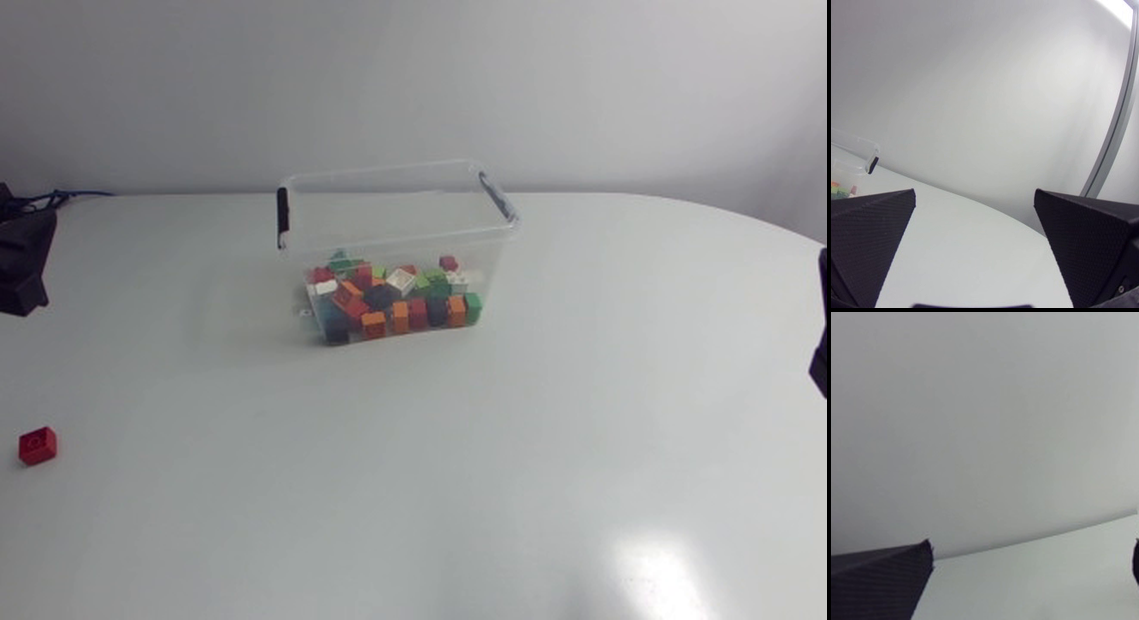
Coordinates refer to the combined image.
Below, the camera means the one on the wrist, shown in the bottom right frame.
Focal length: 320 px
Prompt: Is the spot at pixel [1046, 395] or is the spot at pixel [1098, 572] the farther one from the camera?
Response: The spot at pixel [1046, 395]

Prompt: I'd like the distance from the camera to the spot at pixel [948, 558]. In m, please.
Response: 0.768 m

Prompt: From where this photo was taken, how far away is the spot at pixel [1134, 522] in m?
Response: 0.673 m

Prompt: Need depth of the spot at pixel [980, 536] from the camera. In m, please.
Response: 0.763 m

